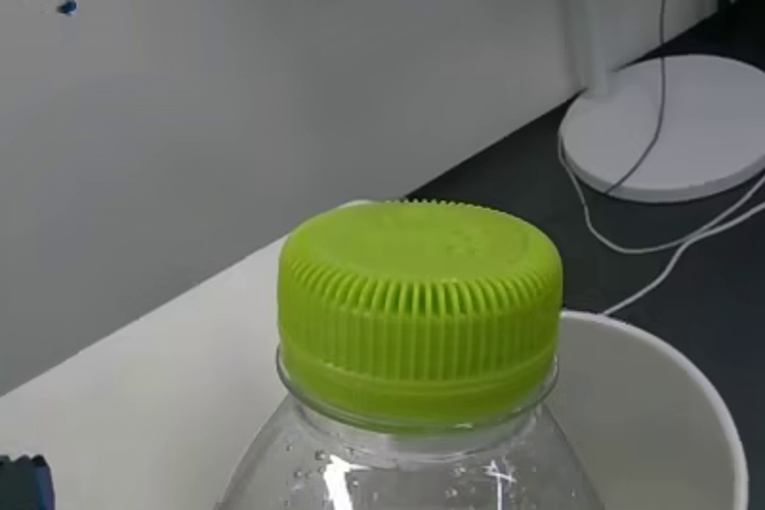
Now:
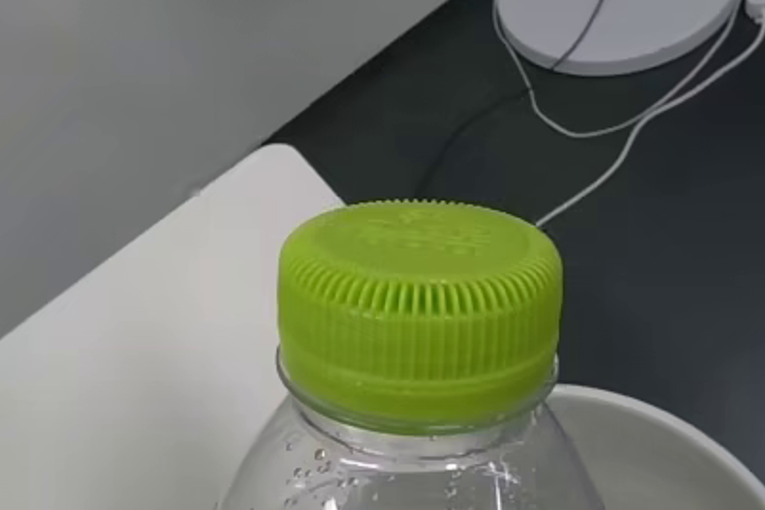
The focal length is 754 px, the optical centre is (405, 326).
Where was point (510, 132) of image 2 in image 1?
[564, 244]
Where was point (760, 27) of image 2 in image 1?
out of view
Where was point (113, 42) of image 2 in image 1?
[224, 133]
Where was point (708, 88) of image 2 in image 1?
[749, 219]
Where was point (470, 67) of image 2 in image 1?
[532, 187]
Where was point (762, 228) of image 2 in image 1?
out of view
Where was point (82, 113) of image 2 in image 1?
[188, 190]
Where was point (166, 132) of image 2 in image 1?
[256, 216]
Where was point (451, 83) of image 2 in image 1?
[514, 198]
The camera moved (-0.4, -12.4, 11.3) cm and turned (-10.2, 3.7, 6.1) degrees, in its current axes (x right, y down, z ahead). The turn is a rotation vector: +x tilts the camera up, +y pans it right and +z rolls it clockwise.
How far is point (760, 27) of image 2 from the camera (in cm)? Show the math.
In image 1: out of view, so can't triangulate
Estimated depth ≈ 160.4 cm
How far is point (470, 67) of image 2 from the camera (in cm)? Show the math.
In image 1: (532, 187)
Lens distortion: small
Corrected for the turn = (532, 187) rotated by (10.2, -3.7, -6.1) degrees = (464, 33)
Disparity in y = 33 − 67 = -34 px
Pixels from centre = 33 − 326 = -293 px
Depth = (focal length × move down − pixels from centre × move ahead) ÷ disparity = (754 × (-12.4) − (-293) × 11.3) ÷ (-34) = (-9349.6 − (-3310.9)) ÷ (-34) = -6038.7 ÷ (-34) = 177.6 cm
